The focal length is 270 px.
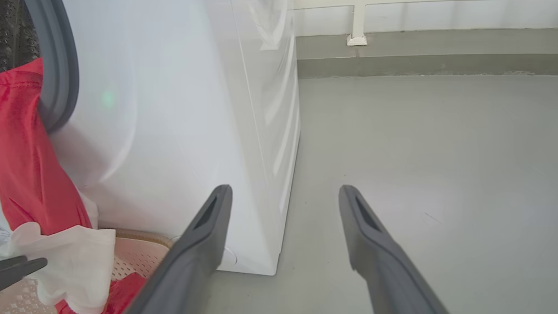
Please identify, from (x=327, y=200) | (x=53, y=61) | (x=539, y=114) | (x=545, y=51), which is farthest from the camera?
(x=545, y=51)

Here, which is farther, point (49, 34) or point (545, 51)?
point (545, 51)

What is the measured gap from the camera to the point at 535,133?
635mm

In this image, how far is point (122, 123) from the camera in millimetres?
261

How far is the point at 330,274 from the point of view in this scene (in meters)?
0.44

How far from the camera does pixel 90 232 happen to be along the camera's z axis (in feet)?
1.02

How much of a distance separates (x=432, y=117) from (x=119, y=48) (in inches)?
29.69

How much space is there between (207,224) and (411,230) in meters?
0.49

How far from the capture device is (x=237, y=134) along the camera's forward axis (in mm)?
234

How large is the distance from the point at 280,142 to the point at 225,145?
0.591 ft

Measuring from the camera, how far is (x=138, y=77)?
0.691 feet

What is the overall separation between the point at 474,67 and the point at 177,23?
1.02 m

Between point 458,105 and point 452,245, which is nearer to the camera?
point 452,245

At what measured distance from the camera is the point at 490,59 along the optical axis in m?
0.85

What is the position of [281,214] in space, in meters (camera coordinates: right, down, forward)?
(0.005, 0.098, 0.452)

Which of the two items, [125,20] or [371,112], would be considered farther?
[371,112]

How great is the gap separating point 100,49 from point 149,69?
5.6cm

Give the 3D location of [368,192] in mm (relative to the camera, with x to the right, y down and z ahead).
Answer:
(186, 74, 561)

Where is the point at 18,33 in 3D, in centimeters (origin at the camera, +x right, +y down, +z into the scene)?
(-49.6, -23.4, 47.5)

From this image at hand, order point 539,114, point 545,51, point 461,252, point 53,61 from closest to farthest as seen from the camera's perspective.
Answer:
1. point 53,61
2. point 461,252
3. point 539,114
4. point 545,51

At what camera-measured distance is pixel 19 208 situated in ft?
0.96

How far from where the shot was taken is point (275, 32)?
35.7 cm

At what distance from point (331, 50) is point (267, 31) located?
0.69m
